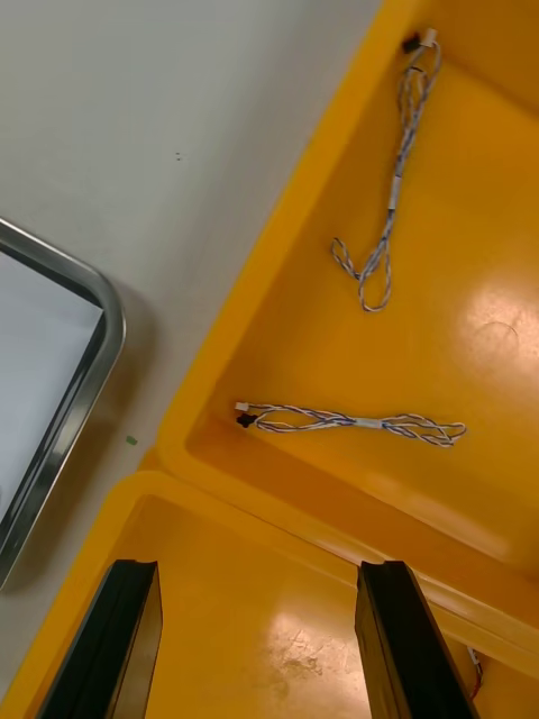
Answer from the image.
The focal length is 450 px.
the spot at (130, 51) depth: 27 centimetres
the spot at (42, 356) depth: 30 centimetres
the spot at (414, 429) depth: 31 centimetres
